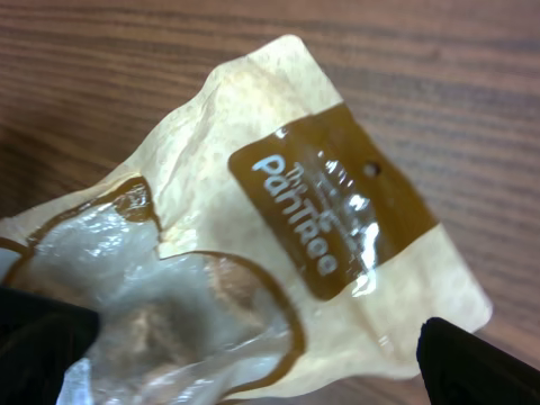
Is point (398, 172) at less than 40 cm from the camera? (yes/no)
yes
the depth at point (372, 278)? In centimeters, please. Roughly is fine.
16 cm
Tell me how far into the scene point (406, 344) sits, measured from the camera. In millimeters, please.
158 mm
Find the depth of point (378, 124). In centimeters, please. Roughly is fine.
17 cm
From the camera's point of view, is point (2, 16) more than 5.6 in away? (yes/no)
yes
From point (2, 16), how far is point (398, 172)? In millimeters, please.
237 mm
